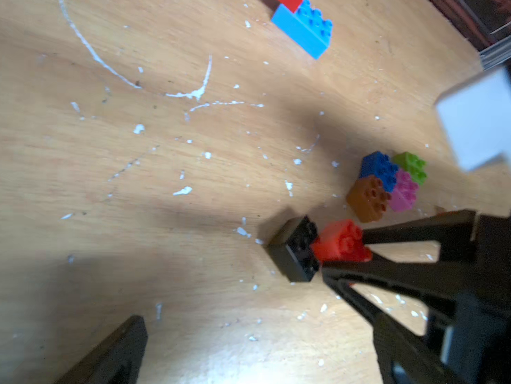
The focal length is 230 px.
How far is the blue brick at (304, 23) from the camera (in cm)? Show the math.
Real size ≈ 5.8 cm
Edges: (284, 5), (329, 44)
Size in pixels = √((329 - 284)² + (44 - 5)²) = 60 px
Depth = focal length × real size / size in pixels = 230 × 5.8 / 60 = 22.2 cm
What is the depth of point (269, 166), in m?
0.19
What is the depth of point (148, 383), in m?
0.12
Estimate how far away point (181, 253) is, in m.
0.14
